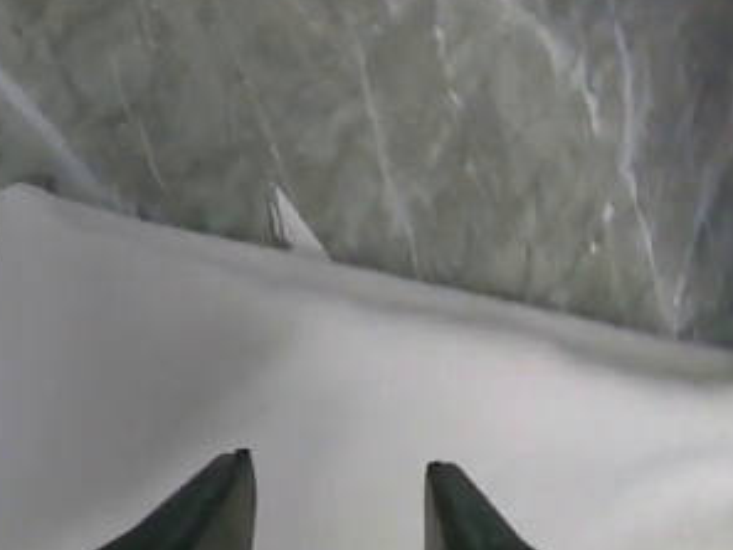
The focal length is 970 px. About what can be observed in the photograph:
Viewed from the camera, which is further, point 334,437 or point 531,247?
point 531,247

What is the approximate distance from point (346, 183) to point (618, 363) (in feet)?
0.32

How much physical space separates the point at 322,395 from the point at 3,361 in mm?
73

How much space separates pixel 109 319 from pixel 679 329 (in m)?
0.17

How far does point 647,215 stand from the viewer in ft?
0.94

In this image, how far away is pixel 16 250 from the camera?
20.2 cm

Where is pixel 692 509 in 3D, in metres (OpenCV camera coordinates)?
(0.097, 0.070, 0.281)

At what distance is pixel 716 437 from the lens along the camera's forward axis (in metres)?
0.28

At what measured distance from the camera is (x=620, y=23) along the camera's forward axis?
28.2 cm

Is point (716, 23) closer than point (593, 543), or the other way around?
point (593, 543)

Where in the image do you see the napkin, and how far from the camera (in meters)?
[403,388], 0.243 meters

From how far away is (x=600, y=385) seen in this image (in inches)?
10.57

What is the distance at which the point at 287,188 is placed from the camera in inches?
9.10

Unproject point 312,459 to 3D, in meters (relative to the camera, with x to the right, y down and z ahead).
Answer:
(-0.013, 0.045, 0.232)

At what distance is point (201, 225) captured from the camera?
0.22 m

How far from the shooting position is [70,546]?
0.20 meters

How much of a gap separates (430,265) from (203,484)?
13.2 cm

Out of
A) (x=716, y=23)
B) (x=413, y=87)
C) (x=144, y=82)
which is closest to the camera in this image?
(x=144, y=82)
